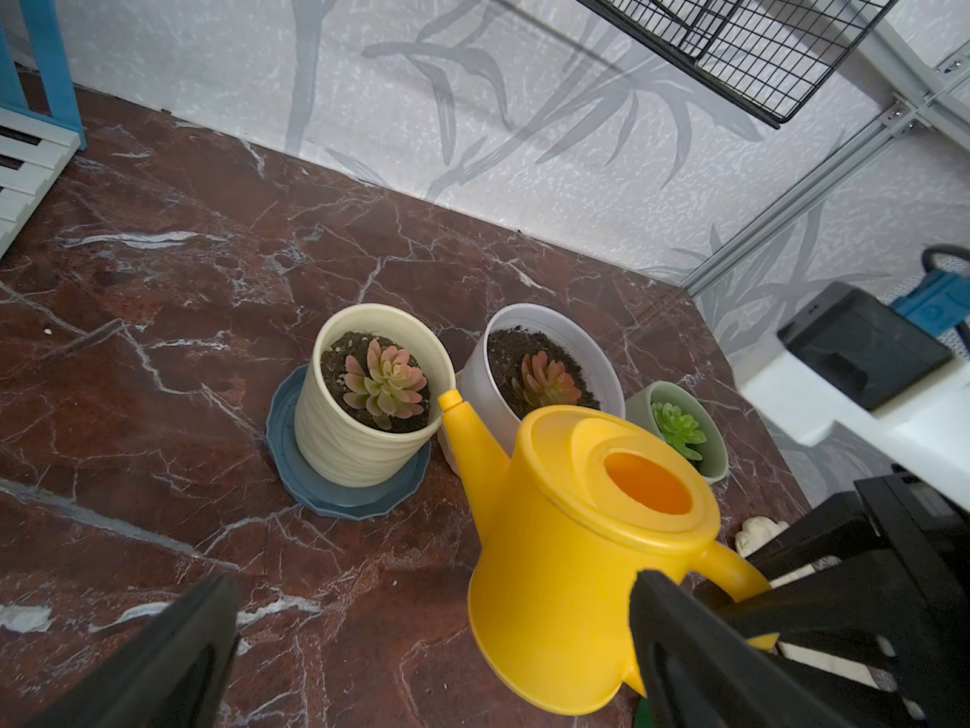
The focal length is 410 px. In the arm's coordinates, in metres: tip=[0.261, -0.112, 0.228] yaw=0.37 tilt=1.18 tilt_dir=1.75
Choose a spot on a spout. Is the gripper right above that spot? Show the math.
Spout: at (482, 461)
Where the gripper would land: (281, 661)
Offset right in the picture ≈ 0.080 m
Offset up in the picture ≈ 0.089 m
Picture right, in the arm's axes = (cos(yaw), sin(yaw)) = (cos(0.37), sin(0.37)) = (0.932, 0.362)
Picture up, in the arm's axes = (-sin(yaw), cos(yaw)) = (-0.362, 0.932)
Move = offset right × picture right + offset up × picture up = 0.080 × (0.932, 0.362) + 0.089 × (-0.362, 0.932) = (0.042, 0.112) m
Target = tip + move = (0.261, -0.112) + (0.042, 0.112) = (0.303, 0.000) m
Distance to move = √(0.042² + 0.112²) = 0.120 m
Lined up (within 0.02 m)? 0.120 ≥ 0.02, so no
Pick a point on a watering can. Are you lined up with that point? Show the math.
Watering can: at (596, 506)
Where the gripper would land: (281, 661)
Offset right in the picture ≈ 0.088 m
Offset up in the picture ≈ 0.041 m
Picture right, in the arm's axes = (cos(yaw), sin(yaw)) = (cos(0.37), sin(0.37)) = (0.932, 0.362)
Picture up, in the arm's axes = (-sin(yaw), cos(yaw)) = (-0.362, 0.932)
Move = offset right × picture right + offset up × picture up = 0.088 × (0.932, 0.362) + 0.041 × (-0.362, 0.932) = (0.067, 0.070) m
Target = tip + move = (0.261, -0.112) + (0.067, 0.070) = (0.328, -0.042) m
Distance to move = √(0.067² + 0.070²) = 0.097 m
Lined up (within 0.02 m)? 0.097 ≥ 0.02, so no
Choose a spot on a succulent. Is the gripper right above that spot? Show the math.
Succulent: at (385, 390)
Where the gripper would land: (281, 661)
Offset right in the picture ≈ 0.027 m
Offset up in the picture ≈ 0.143 m
Picture right, in the arm's axes = (cos(yaw), sin(yaw)) = (cos(0.37), sin(0.37)) = (0.932, 0.362)
Picture up, in the arm's axes = (-sin(yaw), cos(yaw)) = (-0.362, 0.932)
Move = offset right × picture right + offset up × picture up = 0.027 × (0.932, 0.362) + 0.143 × (-0.362, 0.932) = (-0.027, 0.143) m
Target = tip + move = (0.261, -0.112) + (-0.027, 0.143) = (0.234, 0.031) m
Distance to move = √((-0.027)² + 0.143²) = 0.146 m
Lined up (within 0.02 m)? 0.146 ≥ 0.02, so no
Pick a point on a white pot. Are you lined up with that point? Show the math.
White pot: at (357, 456)
Where the gripper would land: (281, 661)
Offset right in the picture ≈ 0.016 m
Offset up in the picture ≈ 0.103 m
Picture right, in the arm's axes = (cos(yaw), sin(yaw)) = (cos(0.37), sin(0.37)) = (0.932, 0.362)
Picture up, in the arm's axes = (-sin(yaw), cos(yaw)) = (-0.362, 0.932)
Move = offset right × picture right + offset up × picture up = 0.016 × (0.932, 0.362) + 0.103 × (-0.362, 0.932) = (-0.022, 0.102) m
Target = tip + move = (0.261, -0.112) + (-0.022, 0.102) = (0.239, -0.010) m
Distance to move = √((-0.022)² + 0.102²) = 0.104 m
Lined up (within 0.02 m)? 0.104 ≥ 0.02, so no
